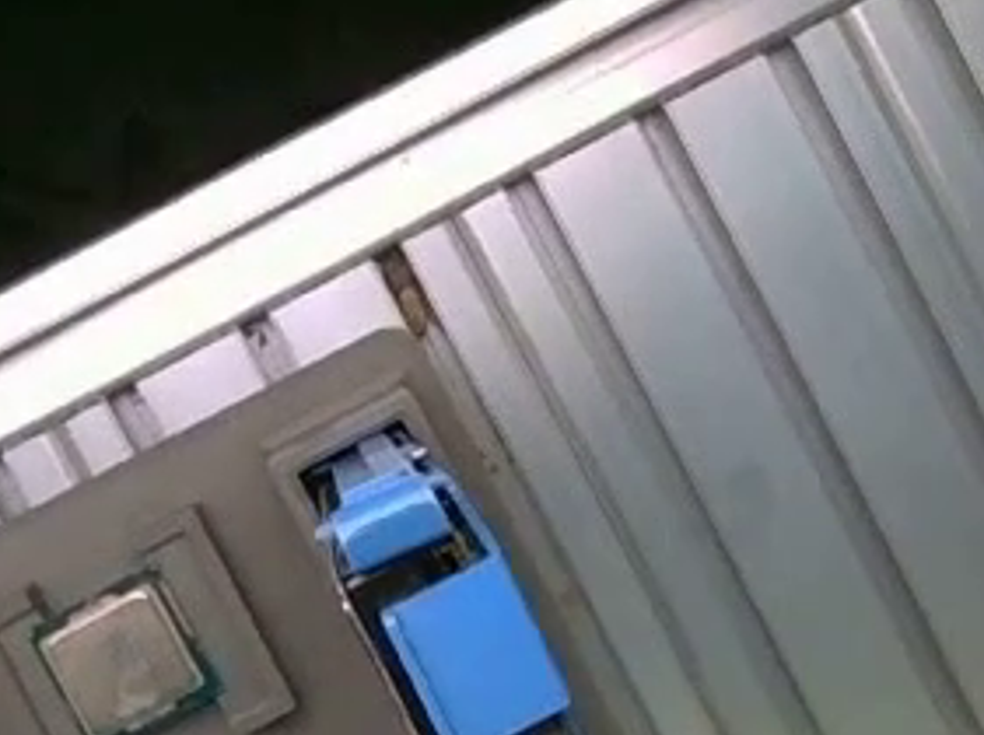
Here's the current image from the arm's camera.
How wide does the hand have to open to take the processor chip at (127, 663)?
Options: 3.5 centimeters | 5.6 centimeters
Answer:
3.5 centimeters
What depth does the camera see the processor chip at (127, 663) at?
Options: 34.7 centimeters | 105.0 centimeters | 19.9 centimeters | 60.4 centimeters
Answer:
34.7 centimeters
